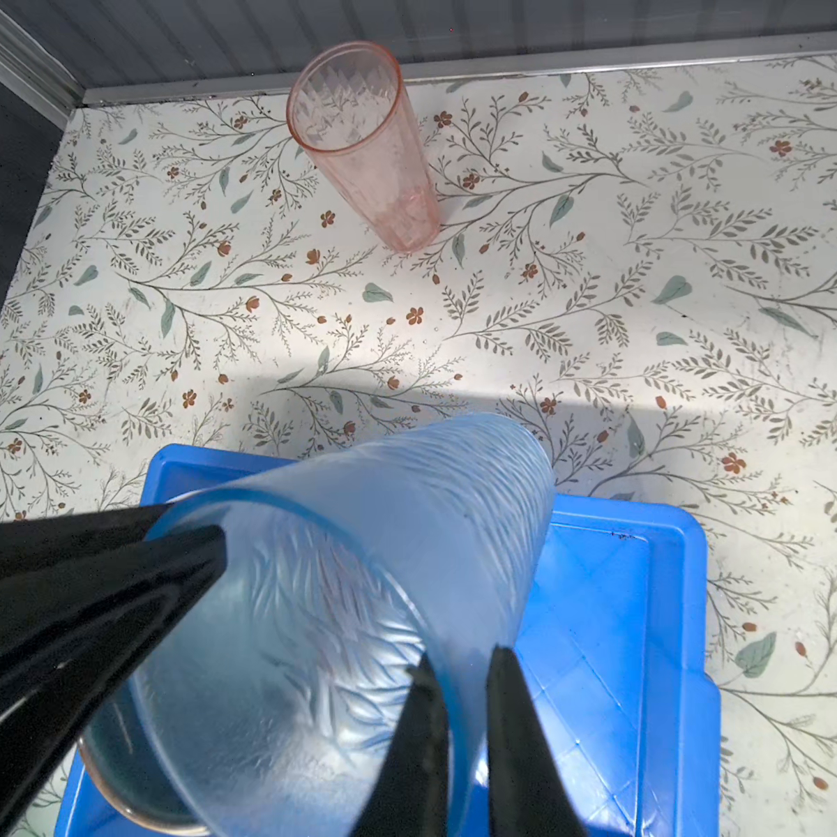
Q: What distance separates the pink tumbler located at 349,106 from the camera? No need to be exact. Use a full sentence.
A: The pink tumbler located at 349,106 sits 35 centimeters from the camera.
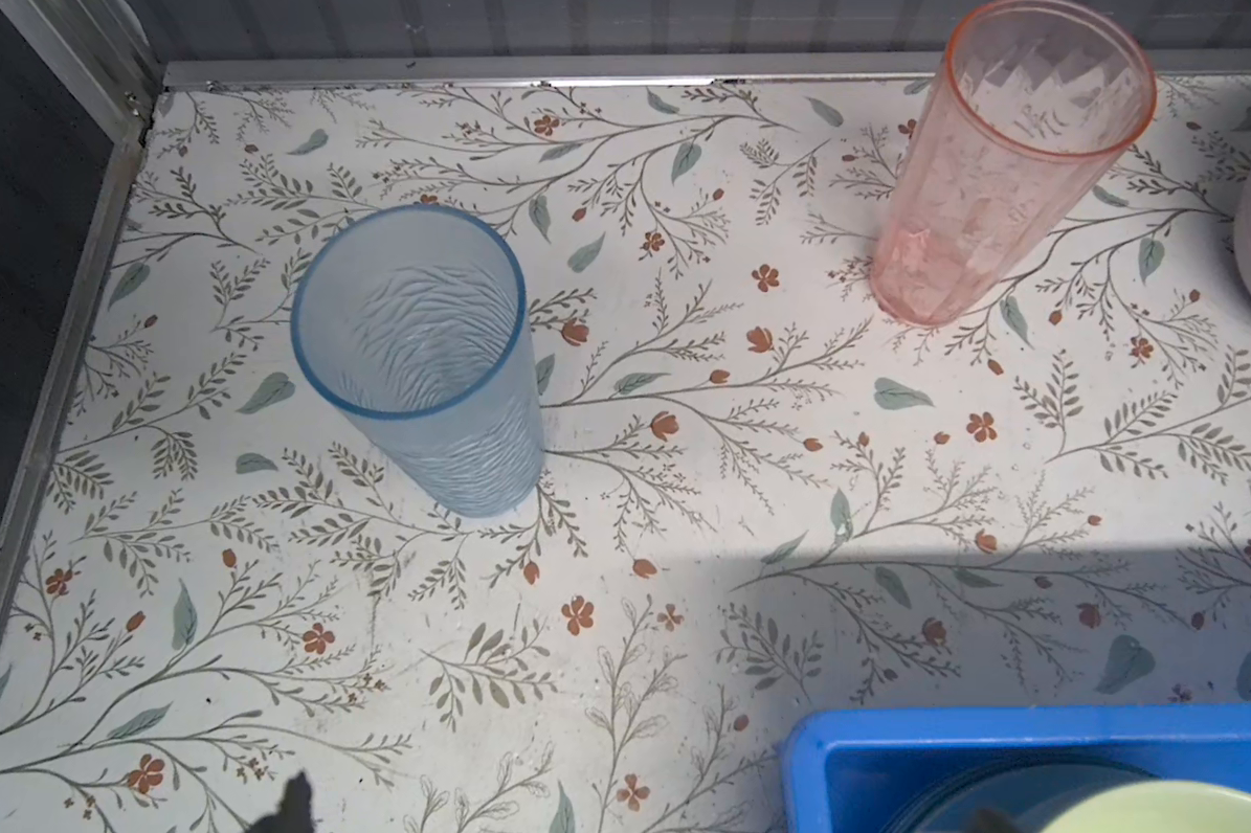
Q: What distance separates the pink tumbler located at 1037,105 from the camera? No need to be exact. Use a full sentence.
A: The pink tumbler located at 1037,105 sits 33 centimeters from the camera.
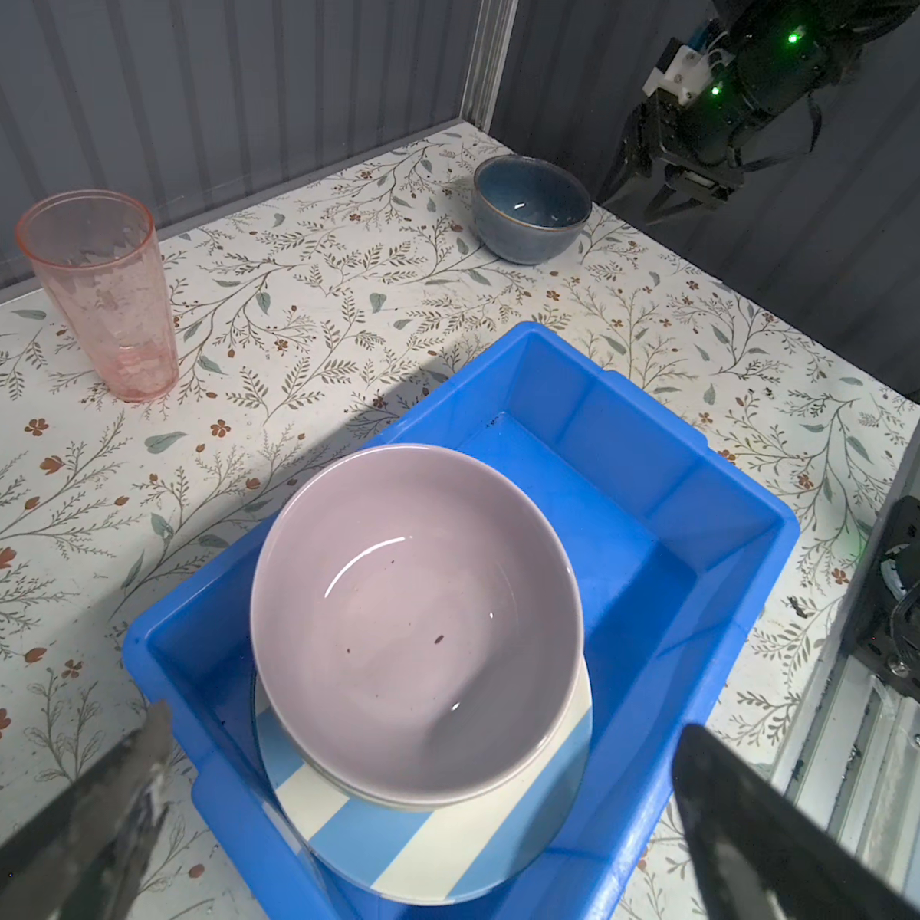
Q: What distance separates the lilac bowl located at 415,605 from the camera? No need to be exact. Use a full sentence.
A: The lilac bowl located at 415,605 sits 29 centimeters from the camera.
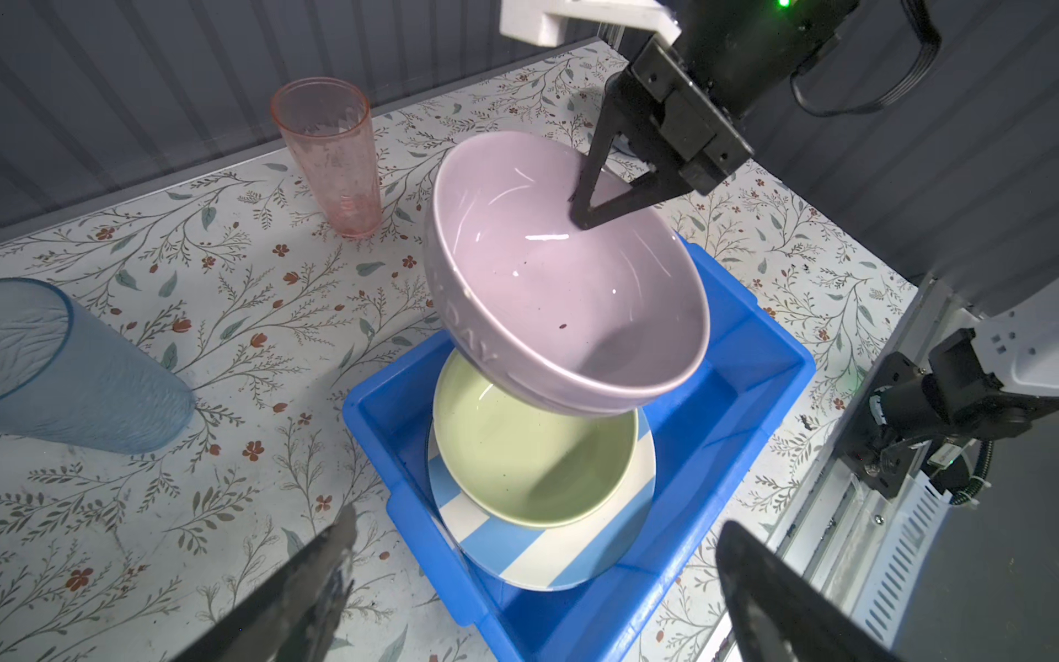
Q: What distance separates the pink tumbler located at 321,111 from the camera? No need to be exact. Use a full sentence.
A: The pink tumbler located at 321,111 sits 38 centimeters from the camera.
